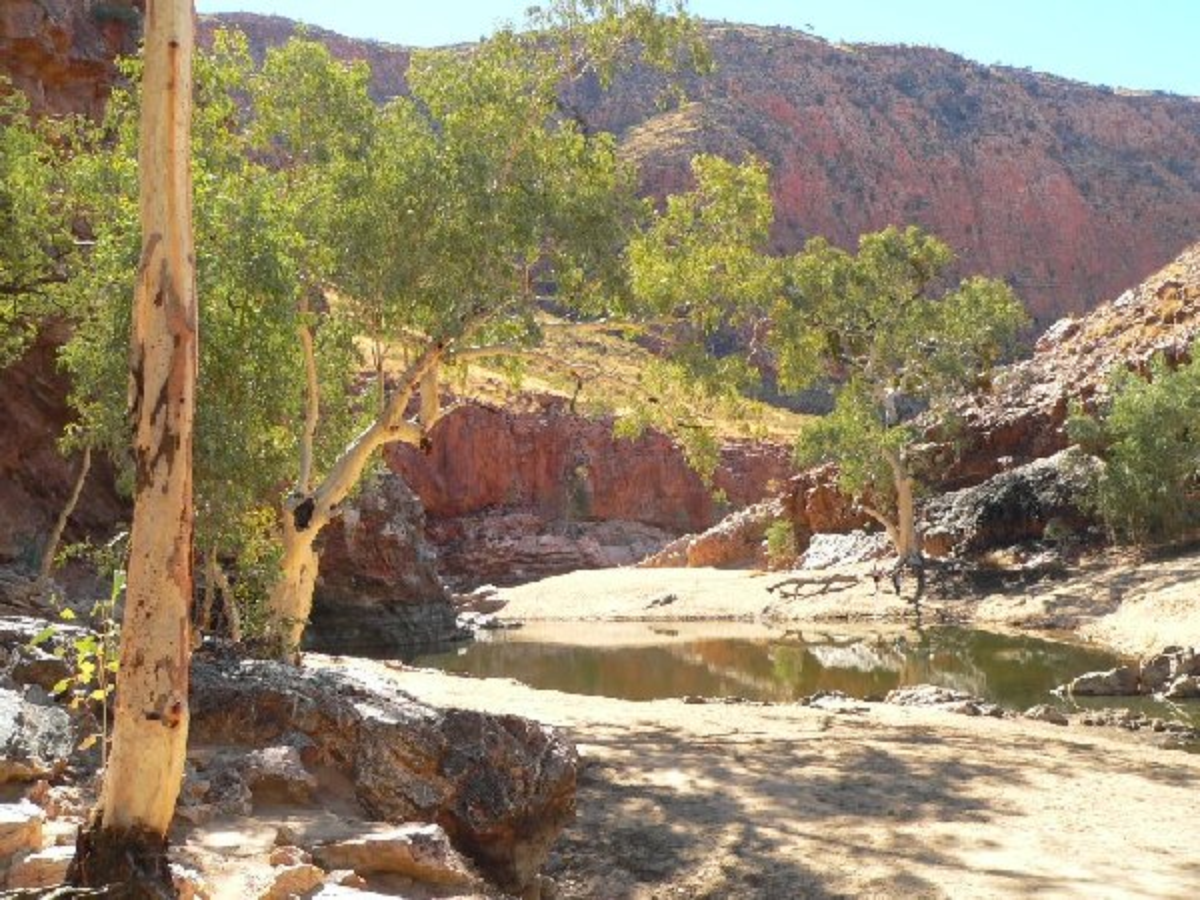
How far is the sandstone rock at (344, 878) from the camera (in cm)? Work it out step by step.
Endpoints: (328, 874), (365, 880)
True size ≈ 18.6 cm
Size in pixels = √((365 - 328)² + (880 - 874)²) = 37 px
Focal length ≈ 1130 px
Distance from the camera = focal length × true size / size in pixels = 1130 × 18.6 / 37 = 568.1 cm
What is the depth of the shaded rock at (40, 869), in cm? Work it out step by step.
Endpoints: (9, 870), (70, 864)
True size ≈ 26.9 cm
Size in pixels = √((70 - 9)² + (870 - 864)²) = 61 px
Distance from the camera = focal length × true size / size in pixels = 1130 × 26.9 / 61 = 498.3 cm
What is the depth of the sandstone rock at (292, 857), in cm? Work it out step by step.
Endpoints: (268, 861), (311, 859)
True size ≈ 21.1 cm
Size in pixels = √((311 - 268)² + (861 - 859)²) = 43 px
Distance from the camera = focal length × true size / size in pixels = 1130 × 21.1 / 43 = 554.5 cm
